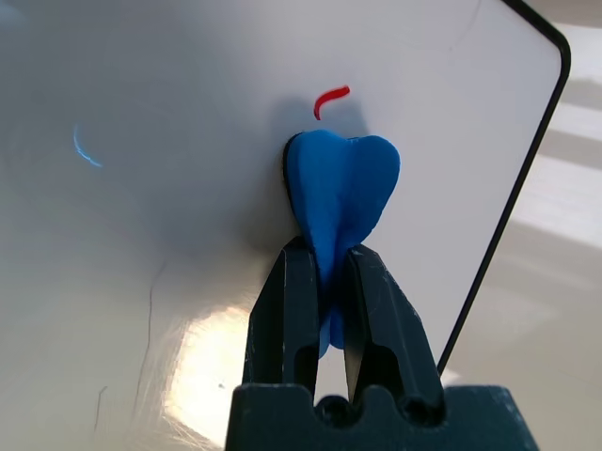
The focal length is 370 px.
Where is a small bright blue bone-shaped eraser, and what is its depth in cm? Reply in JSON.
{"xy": [341, 178], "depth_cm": 11.5}
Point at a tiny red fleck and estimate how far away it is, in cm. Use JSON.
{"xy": [333, 94], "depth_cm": 13.2}
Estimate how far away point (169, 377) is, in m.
0.136
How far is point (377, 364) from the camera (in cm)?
8.4
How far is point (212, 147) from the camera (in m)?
0.119
